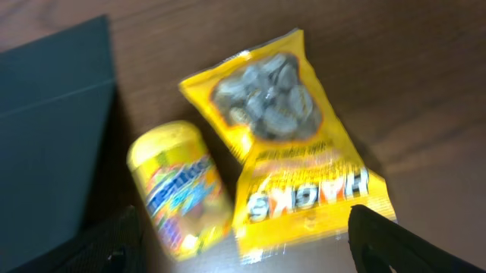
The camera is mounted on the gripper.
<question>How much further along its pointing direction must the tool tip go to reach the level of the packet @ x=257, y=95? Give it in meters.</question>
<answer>Approximately 0.10 meters</answer>
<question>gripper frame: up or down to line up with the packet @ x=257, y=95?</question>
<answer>Up</answer>
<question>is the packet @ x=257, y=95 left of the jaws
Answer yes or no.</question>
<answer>No</answer>
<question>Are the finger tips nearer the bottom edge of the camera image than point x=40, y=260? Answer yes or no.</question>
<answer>No</answer>
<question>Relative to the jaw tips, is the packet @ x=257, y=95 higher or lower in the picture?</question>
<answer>Higher</answer>
